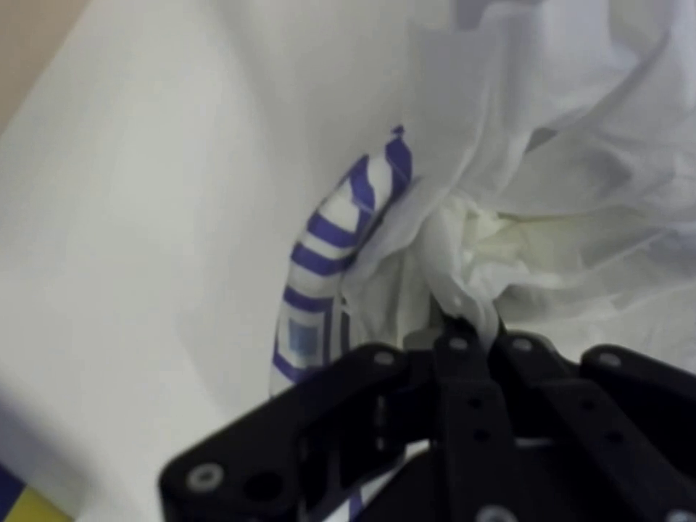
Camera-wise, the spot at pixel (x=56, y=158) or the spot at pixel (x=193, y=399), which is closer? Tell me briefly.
The spot at pixel (x=56, y=158) is closer.
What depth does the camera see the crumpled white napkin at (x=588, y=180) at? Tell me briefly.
That's 0.149 meters.
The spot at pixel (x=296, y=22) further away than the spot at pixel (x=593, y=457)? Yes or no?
Yes
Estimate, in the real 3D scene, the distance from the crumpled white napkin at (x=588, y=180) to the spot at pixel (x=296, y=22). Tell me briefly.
I'd say 0.091 meters.
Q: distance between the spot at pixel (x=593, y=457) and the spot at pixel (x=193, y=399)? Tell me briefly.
It's about 0.129 meters.
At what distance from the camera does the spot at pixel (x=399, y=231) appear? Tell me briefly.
The depth is 0.152 meters.
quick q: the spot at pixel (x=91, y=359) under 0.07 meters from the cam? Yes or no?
No
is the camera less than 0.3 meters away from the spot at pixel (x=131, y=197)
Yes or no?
Yes
